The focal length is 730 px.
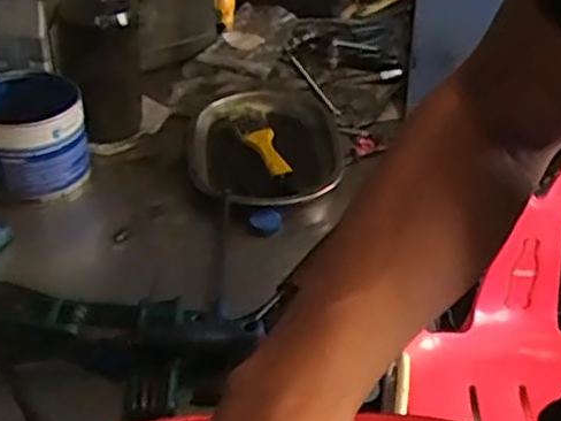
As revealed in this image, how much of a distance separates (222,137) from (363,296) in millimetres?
530

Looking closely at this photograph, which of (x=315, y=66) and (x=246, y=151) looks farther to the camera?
(x=315, y=66)

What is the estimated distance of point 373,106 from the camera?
867mm

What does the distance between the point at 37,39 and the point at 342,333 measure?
537 millimetres

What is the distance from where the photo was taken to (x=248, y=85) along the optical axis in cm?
88.6

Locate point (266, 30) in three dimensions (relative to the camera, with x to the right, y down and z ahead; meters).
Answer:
(-0.019, -0.244, 0.996)

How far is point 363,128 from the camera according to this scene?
2.734 feet

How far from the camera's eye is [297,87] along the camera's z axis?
2.922ft

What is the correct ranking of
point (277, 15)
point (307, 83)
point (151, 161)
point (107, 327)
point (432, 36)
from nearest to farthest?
point (107, 327) < point (151, 161) < point (307, 83) < point (277, 15) < point (432, 36)

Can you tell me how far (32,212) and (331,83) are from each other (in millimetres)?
398

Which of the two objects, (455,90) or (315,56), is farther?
(315,56)

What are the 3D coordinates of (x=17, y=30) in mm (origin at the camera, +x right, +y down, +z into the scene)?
(-260, -179, 739)

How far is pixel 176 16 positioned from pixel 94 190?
0.304 m

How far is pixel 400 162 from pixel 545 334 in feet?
2.829

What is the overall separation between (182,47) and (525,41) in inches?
25.96

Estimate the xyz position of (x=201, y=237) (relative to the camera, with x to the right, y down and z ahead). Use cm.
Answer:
(-7.3, 2.5, 68.6)

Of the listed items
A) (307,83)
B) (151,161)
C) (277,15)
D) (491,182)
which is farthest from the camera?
(277,15)

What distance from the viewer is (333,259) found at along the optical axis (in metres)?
0.345

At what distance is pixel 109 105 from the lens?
2.778ft

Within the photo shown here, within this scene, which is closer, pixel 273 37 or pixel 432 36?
pixel 273 37

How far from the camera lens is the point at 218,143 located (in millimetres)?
829

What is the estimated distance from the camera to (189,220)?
69.8 cm

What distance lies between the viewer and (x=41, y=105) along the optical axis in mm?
750
